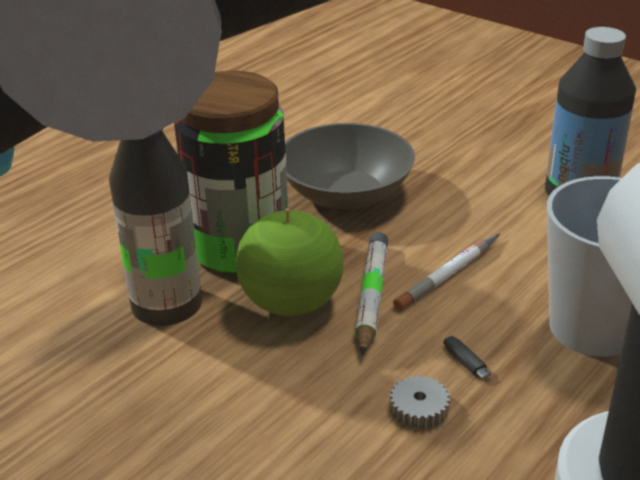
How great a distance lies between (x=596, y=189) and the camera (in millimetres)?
648

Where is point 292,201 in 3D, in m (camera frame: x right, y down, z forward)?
(-0.024, -0.033, 0.810)

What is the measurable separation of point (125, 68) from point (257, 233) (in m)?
0.34

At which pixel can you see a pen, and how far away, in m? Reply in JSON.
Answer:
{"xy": [442, 273], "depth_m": 0.708}

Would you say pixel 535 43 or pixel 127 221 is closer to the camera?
pixel 127 221

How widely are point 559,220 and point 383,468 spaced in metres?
0.21

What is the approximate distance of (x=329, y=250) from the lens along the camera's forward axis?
2.144 feet

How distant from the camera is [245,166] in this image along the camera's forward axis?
0.67 m

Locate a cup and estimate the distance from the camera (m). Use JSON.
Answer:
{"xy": [583, 272], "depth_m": 0.600}

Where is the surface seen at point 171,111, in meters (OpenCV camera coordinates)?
(-0.052, -0.045, 0.329)

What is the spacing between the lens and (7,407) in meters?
0.61

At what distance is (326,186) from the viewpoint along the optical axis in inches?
32.34

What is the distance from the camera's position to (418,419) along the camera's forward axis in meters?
0.59

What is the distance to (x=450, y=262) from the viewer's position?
71.8 cm

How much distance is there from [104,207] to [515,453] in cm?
41.4

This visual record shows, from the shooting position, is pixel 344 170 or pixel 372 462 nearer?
pixel 372 462

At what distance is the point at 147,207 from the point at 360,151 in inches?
10.84

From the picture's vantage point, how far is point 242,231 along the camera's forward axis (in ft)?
2.29
